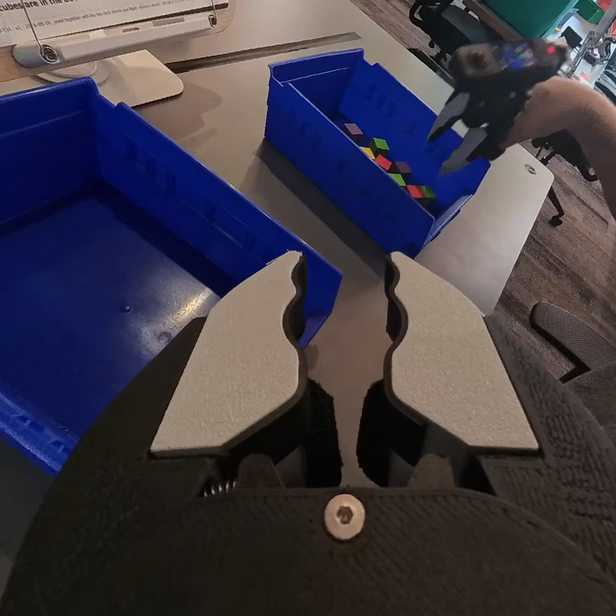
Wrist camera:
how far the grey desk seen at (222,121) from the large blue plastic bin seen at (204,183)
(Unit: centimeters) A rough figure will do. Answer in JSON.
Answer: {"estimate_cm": 23}
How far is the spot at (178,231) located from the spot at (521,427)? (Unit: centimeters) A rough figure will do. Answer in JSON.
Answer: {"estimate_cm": 37}
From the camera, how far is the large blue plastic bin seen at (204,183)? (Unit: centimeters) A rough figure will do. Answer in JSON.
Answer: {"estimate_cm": 31}
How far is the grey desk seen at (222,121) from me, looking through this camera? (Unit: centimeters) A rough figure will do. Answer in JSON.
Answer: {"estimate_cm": 48}
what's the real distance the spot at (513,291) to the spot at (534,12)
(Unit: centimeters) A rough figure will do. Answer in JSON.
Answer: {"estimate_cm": 132}
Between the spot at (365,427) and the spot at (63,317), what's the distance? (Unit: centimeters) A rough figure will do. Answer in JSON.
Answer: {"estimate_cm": 29}
